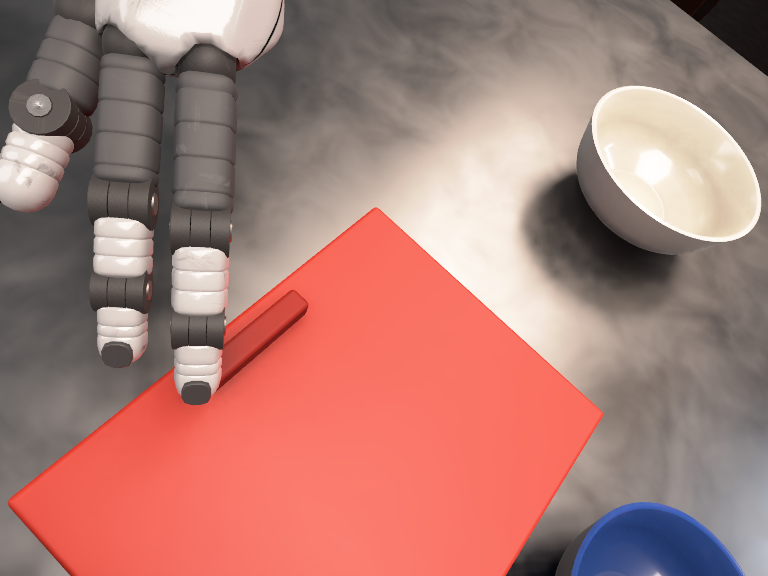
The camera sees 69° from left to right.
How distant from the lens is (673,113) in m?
0.413

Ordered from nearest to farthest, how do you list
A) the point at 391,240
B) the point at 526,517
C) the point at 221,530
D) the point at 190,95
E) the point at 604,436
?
the point at 190,95 < the point at 221,530 < the point at 526,517 < the point at 391,240 < the point at 604,436

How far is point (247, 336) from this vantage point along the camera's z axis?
0.207 meters

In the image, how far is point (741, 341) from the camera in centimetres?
39.1

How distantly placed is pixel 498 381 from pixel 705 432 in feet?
0.627

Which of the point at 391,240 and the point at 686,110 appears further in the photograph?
the point at 686,110

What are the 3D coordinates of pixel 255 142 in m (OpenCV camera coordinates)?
(-0.081, -0.091, 0.351)

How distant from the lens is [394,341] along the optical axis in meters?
0.234

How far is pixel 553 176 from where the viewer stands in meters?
0.414

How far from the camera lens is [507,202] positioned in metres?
0.389

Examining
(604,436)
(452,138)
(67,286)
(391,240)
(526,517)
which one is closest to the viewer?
(526,517)

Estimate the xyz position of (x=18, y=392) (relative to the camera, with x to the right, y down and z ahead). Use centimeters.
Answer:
(-16.4, 4.7, 25.1)

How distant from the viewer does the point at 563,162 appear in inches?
16.69

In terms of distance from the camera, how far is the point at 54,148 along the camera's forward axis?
16.3 centimetres

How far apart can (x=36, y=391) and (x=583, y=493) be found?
0.914 ft

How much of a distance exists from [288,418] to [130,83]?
0.122 m

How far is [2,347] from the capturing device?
0.257 m

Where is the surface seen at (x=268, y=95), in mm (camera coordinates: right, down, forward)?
(-77, -128, 372)

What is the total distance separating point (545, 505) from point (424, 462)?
0.052 meters

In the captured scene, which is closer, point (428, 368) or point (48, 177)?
point (48, 177)

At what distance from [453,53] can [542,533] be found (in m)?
0.351

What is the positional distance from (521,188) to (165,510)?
0.309m
